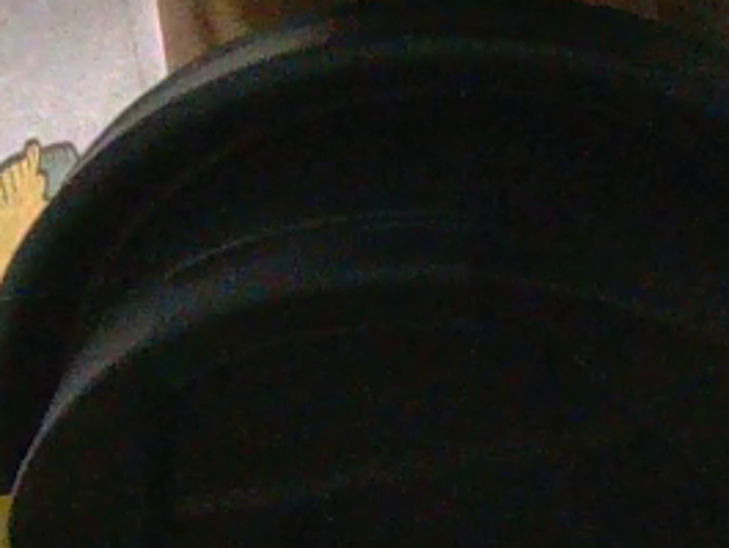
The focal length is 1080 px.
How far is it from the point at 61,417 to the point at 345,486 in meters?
0.020

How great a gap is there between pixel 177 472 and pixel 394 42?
3.3 cm

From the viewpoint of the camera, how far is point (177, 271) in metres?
0.075

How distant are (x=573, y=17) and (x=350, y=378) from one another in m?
0.031

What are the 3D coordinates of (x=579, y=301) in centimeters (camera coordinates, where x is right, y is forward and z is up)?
(1.3, 6.6, -0.2)

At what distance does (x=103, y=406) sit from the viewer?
0.243 feet

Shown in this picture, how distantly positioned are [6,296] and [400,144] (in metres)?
0.036

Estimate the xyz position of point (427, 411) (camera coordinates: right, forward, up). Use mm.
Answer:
(4, 72, -9)

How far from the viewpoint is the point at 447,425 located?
0.238 feet

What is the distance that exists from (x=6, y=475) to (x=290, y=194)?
4.1 cm

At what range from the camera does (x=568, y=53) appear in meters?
0.074

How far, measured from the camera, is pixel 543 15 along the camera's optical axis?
0.078 meters

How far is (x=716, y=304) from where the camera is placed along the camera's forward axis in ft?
0.224

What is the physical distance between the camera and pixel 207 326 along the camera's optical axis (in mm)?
70

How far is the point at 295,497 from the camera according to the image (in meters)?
0.077

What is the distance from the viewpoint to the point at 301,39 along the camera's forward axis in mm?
79

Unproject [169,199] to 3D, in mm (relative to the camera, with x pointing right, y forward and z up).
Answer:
(-15, 84, 6)
